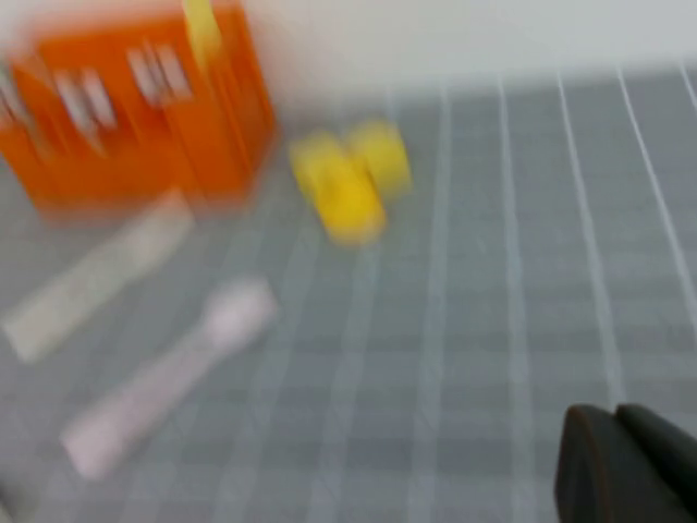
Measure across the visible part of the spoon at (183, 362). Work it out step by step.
Physical size ≈ 16.2 cm
Edges: (72, 464), (268, 286)
Size in pixels = √((268 - 72)² + (464 - 286)²) = 265 px
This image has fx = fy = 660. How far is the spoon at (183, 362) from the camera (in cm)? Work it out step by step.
Distance = focal length · physical size / size in pixels = 660 · 16.2 / 265 = 40.3 cm
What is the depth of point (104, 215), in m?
0.545
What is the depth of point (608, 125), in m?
0.526
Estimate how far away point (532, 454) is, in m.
0.340
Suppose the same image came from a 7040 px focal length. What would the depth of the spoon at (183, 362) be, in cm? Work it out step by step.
Distance = focal length · physical size / size in pixels = 7040 · 16.2 / 265 = 430.4 cm
